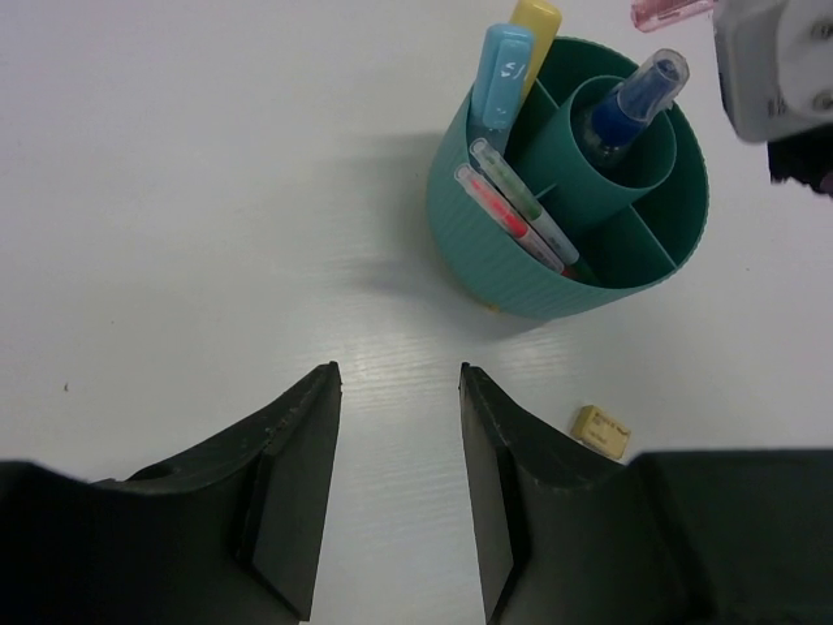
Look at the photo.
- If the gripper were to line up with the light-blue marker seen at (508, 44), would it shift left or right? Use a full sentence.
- To line up with the light-blue marker seen at (508, 44), the gripper must shift right.
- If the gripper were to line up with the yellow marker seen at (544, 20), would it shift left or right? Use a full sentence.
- To line up with the yellow marker seen at (544, 20), the gripper must shift right.
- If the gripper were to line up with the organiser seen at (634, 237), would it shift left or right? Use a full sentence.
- To line up with the organiser seen at (634, 237), the gripper must shift right.
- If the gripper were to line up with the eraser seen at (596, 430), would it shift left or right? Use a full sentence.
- To line up with the eraser seen at (596, 430), the gripper must shift right.
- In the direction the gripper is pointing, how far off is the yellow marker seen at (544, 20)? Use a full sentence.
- For the fingertips to be even with the yellow marker seen at (544, 20), the arm must advance 17.8 cm.
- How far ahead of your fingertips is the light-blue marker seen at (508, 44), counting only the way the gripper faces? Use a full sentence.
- Looking down the gripper's axis, the fingertips are behind the light-blue marker seen at (508, 44) by 15.9 cm.
